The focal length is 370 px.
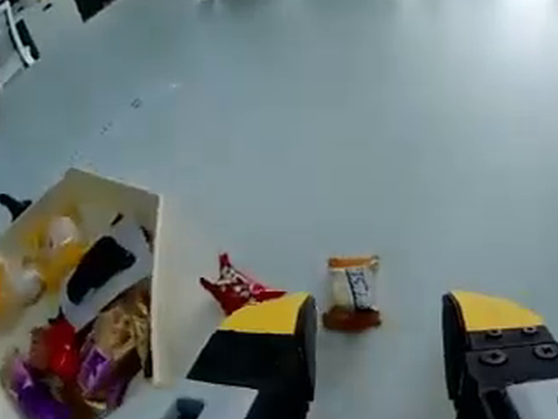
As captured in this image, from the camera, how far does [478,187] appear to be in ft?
0.622

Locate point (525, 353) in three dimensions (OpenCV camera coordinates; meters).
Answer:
(0.055, 0.039, 0.069)

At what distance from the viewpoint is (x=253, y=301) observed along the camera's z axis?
0.185 meters

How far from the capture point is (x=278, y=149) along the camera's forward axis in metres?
0.260

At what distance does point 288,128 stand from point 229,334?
20.0cm

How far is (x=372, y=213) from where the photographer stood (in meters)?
0.205

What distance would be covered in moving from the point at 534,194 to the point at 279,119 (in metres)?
0.191

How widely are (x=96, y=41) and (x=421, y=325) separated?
0.693 metres

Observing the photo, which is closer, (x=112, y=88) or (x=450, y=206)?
(x=450, y=206)

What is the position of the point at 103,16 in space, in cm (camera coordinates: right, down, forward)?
(-43.6, -39.8, 69.6)

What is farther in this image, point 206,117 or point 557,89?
point 206,117

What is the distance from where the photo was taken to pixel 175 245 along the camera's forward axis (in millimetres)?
236

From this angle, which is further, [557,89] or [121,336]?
[557,89]

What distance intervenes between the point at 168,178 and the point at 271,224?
0.103 meters

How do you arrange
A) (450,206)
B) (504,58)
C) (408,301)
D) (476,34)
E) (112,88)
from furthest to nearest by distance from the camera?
(112,88), (476,34), (504,58), (450,206), (408,301)

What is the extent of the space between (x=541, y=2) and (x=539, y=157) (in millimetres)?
261

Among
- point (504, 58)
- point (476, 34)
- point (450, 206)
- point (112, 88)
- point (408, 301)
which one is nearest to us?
point (408, 301)

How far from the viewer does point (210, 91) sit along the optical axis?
1.104 ft

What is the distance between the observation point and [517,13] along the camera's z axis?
28.5cm

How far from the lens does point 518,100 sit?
0.710ft

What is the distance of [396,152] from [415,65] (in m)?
0.104

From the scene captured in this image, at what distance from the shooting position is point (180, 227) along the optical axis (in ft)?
0.798

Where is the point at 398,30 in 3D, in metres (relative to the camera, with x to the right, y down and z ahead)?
(0.112, -0.175, 0.314)
